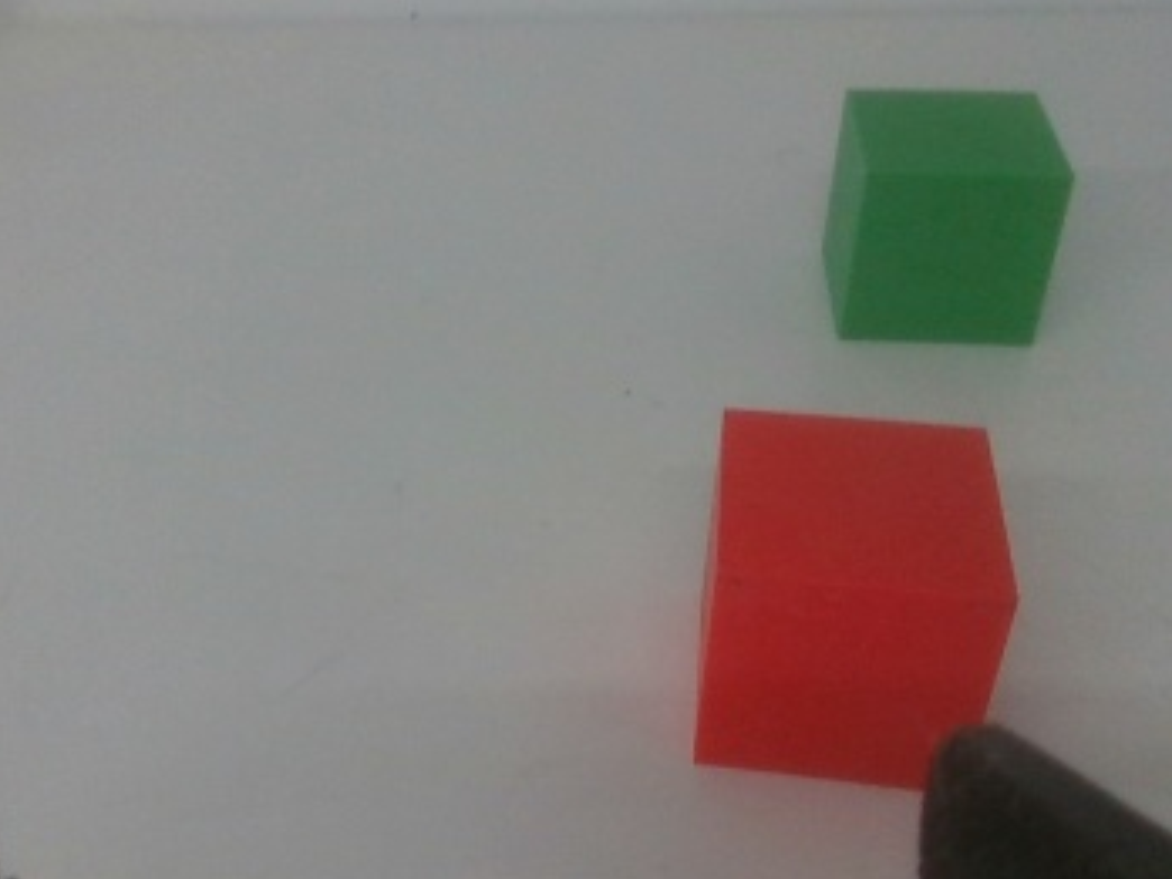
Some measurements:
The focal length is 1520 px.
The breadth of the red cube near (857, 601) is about 52 mm.
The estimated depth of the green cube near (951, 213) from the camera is 393 mm.
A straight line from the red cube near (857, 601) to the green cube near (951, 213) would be 165 mm long.
